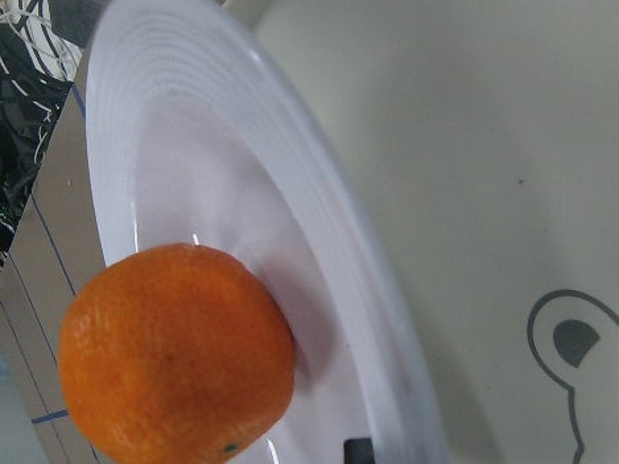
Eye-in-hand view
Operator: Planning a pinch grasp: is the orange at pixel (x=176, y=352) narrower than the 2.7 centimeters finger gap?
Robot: no
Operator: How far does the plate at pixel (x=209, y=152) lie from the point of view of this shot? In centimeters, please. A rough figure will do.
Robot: 21
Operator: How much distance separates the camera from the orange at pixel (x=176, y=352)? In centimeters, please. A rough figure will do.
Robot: 17
